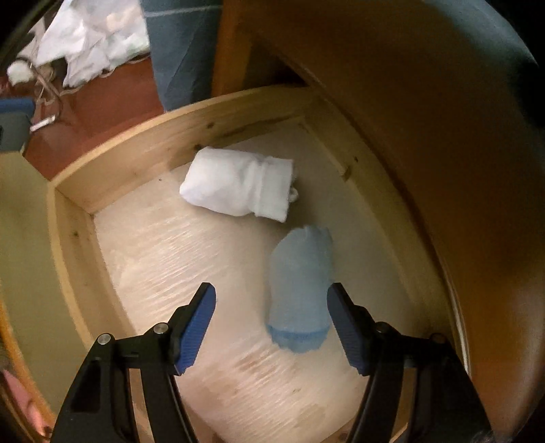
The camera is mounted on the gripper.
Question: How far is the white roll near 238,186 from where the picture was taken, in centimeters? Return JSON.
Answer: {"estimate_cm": 15.4}

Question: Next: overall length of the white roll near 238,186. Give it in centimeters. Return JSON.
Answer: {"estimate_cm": 9.0}

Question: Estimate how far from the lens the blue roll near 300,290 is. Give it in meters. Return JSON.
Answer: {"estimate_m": 0.147}

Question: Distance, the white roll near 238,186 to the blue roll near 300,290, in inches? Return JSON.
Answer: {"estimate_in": 3.5}

